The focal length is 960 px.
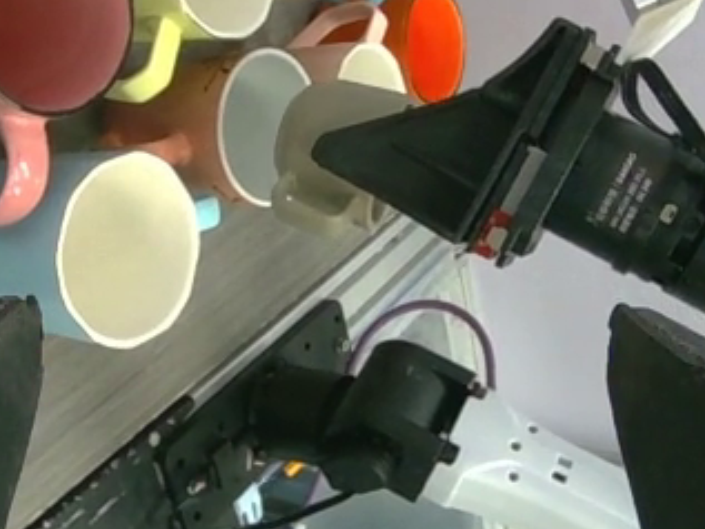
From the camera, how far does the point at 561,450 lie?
1.898 feet

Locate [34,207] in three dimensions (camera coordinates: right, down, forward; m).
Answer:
(-0.124, -0.022, 0.372)

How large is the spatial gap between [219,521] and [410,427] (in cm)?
15.6

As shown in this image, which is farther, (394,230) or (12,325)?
(394,230)

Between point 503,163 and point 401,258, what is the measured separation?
1.444 feet

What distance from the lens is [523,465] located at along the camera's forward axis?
0.564m

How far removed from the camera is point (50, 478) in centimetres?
52.2

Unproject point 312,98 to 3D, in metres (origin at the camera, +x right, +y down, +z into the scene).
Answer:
(-0.018, -0.076, 0.436)

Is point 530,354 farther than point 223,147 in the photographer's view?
Yes

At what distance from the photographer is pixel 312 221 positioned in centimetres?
44.2

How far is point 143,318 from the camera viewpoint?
0.420 m

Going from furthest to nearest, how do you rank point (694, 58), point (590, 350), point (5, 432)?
point (590, 350), point (694, 58), point (5, 432)

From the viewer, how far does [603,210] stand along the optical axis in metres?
0.377

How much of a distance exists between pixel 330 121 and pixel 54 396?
221 mm

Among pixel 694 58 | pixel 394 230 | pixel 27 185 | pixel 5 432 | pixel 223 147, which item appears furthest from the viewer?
pixel 394 230

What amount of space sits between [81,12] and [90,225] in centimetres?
8.9

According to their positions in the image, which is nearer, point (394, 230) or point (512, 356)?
point (394, 230)

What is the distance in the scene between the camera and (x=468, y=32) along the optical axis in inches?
31.27

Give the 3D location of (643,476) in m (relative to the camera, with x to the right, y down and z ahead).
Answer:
(0.040, 0.029, 0.134)

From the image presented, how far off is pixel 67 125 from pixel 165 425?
0.638 ft

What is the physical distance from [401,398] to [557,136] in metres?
0.245

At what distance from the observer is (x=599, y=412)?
91.7 cm

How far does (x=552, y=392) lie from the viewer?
3.065 ft
